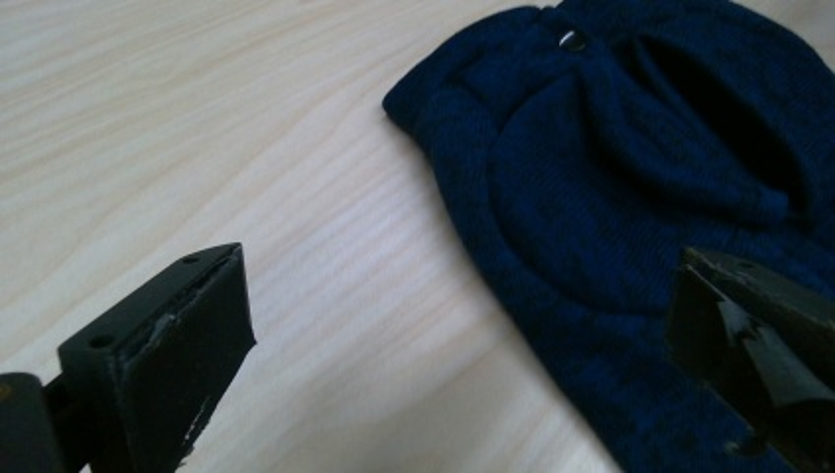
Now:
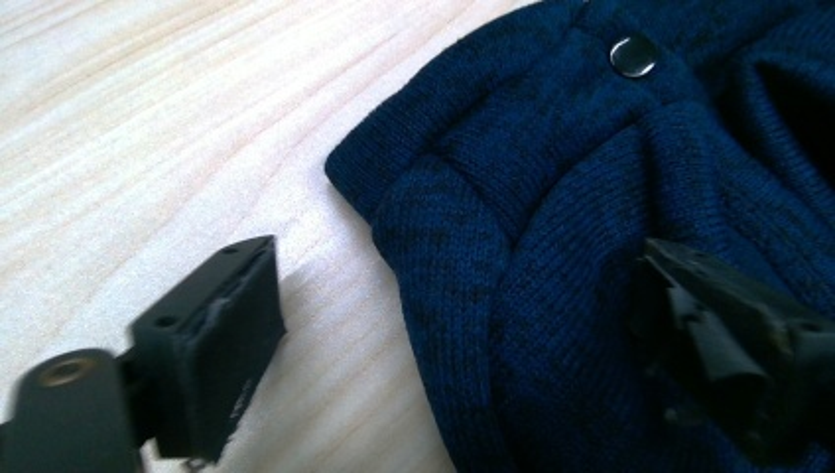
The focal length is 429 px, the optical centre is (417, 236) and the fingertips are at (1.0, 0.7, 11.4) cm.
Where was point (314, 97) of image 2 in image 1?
[372, 70]
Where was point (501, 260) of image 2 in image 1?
[493, 131]
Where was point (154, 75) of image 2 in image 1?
[269, 56]
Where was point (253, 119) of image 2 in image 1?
[332, 82]
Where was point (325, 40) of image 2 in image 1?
[378, 40]
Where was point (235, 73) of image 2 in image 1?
[320, 57]
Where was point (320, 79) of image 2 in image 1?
[375, 61]
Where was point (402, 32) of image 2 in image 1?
[426, 36]
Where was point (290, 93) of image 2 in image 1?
[357, 68]
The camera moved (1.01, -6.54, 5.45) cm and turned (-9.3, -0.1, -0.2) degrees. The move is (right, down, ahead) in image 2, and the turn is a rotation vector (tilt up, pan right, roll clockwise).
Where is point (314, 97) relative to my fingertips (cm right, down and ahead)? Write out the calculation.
Same point in image 1: (372, 70)
Lens distortion: small
Corrected for the turn = (372, 70) rotated by (9.3, 0.1, 0.2) degrees = (370, -16)
Parallax in y = -16 - 97 = -113 px
Pixels from centre = -16 - 236 = -252 px
Depth = (focal length * move down - pixels from centre * move ahead) / parallax = (429 * (-6.54) - (-252) * 5.45) / (-113) = (-2805.66 - (-1373.4)) / (-113) = -1432.26 / (-113) = 12.7 cm
Right of the camera = (x - centre x) * depth / focal length = (314 - 417) * 12.7 / 429 = -3.0 cm
Down from the camera = (y - centre y) * depth / focal length = (97 - 236) * 12.7 / 429 = -4.1 cm
Offset = (right, down, depth) - fingertips = (-3.0, -4.1, 12.7) - (1.0, 0.7, 11.4) = (-4.0, -4.8, 1.3) cm
Between the fingers? no
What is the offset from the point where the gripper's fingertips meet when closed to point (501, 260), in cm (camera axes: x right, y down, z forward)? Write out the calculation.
Same point in image 1: (493, 131)
Lens distortion: small
Corrected for the turn = (493, 131) rotated by (9.3, 0.1, 0.2) degrees = (499, 54)
Parallax in y = 54 - 260 = -206 px
Pixels from centre = 54 - 236 = -182 px
Depth = (focal length * move down - pixels from centre * move ahead) / parallax = (429 * (-6.54) - (-182) * 5.45) / (-206) = (-2805.66 - (-991.9)) / (-206) = -1813.76 / (-206) = 8.8 cm
Right of the camera = (x - centre x) * depth / focal length = (501 - 417) * 8.8 / 429 = 1.7 cm
Down from the camera = (y - centre y) * depth / focal length = (260 - 236) * 8.8 / 429 = 0.5 cm
Offset = (right, down, depth) - fingertips = (1.7, 0.5, 8.8) - (1.0, 0.7, 11.4) = (0.7, -0.2, -2.6) cm
Between the fingers? yes
